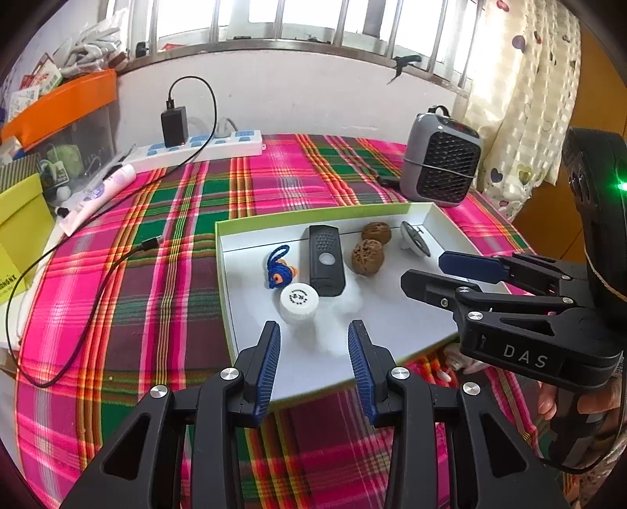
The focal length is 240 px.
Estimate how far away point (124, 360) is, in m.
0.130
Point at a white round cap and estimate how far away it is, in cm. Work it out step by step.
Pixel: (299, 301)
Opposite edges: (299, 282), (299, 322)
Size in the image = 322 - 282 = 40 px
True size ~ 2.8 cm
Depth = focal length * true size / size in the image = 240 * 2.8 / 40 = 16.8 cm
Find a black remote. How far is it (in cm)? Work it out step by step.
Pixel: (327, 278)
Opposite edges: (309, 261), (342, 260)
Size in the image = sqrt((342 - 309)**2 + (261 - 260)**2) = 33 px
True size ~ 2.6 cm
Depth = focal length * true size / size in the image = 240 * 2.6 / 33 = 18.9 cm
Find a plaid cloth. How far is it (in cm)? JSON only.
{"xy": [155, 329], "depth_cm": 15.3}
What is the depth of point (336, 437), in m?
0.122
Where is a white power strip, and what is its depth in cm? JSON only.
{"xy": [242, 143], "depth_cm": 34.2}
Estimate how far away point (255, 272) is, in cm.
19.9
